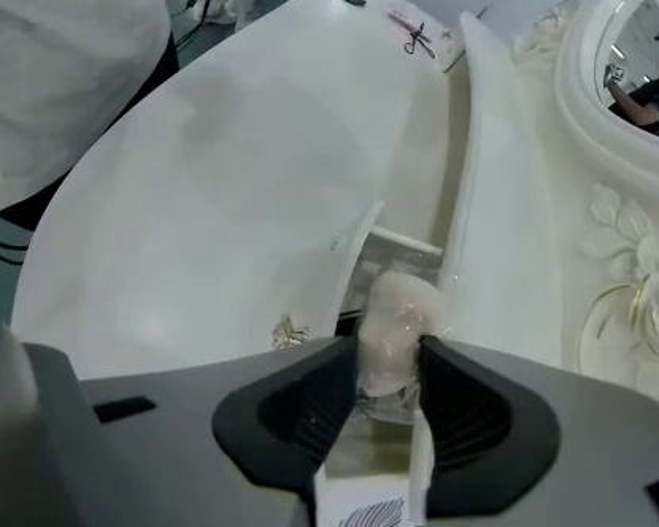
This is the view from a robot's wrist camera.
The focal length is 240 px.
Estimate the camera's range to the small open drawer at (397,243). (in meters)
approximately 0.149 meters

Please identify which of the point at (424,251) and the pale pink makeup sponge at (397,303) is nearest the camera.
the pale pink makeup sponge at (397,303)

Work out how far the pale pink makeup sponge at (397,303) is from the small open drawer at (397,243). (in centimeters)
approximately 5.3 centimeters

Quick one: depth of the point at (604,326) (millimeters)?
approximately 104 millimeters

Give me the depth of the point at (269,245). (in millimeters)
approximately 181 millimeters

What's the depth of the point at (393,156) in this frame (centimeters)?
approximately 23.5 centimeters

